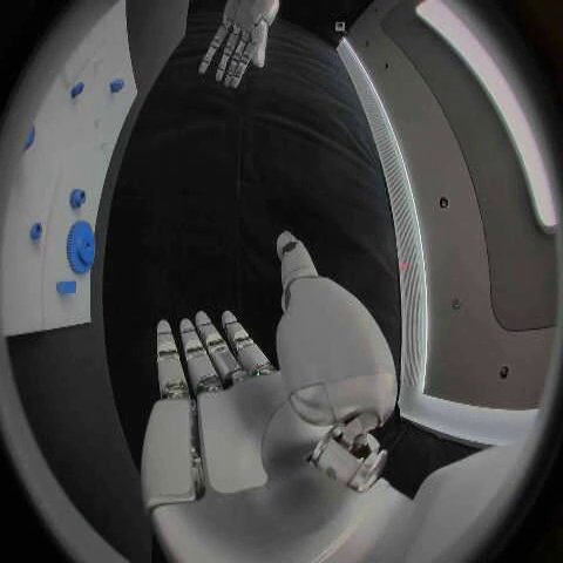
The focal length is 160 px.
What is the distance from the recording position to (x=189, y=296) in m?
0.54

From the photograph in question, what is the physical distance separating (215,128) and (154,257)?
1.883 feet

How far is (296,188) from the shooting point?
29.68 inches

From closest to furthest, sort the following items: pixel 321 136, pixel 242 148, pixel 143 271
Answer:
pixel 143 271 < pixel 242 148 < pixel 321 136

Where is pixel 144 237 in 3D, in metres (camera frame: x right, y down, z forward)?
(-0.520, -0.138, 0.487)

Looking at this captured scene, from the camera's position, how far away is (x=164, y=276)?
1.682 feet

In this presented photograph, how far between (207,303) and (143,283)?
0.865 ft

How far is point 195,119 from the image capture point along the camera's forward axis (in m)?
0.57

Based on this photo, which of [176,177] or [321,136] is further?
[321,136]

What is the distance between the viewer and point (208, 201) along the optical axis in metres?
0.59

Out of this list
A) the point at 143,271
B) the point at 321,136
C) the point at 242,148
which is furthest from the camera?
the point at 321,136

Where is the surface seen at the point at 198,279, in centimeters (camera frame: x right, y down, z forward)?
(-29.8, -0.5, 56.3)

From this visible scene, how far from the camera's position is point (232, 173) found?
0.64 meters

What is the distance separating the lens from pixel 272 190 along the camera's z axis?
70.5cm

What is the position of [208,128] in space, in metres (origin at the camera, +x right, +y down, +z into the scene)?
(-0.340, -0.607, 0.601)

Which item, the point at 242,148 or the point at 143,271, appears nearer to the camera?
the point at 143,271

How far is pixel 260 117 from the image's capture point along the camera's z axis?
71.4 cm

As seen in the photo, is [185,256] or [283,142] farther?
[283,142]

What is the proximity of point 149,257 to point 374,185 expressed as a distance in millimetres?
1504

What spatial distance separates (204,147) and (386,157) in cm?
154.6

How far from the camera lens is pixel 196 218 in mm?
573

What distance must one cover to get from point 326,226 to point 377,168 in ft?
2.99

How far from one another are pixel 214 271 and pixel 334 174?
0.85 meters
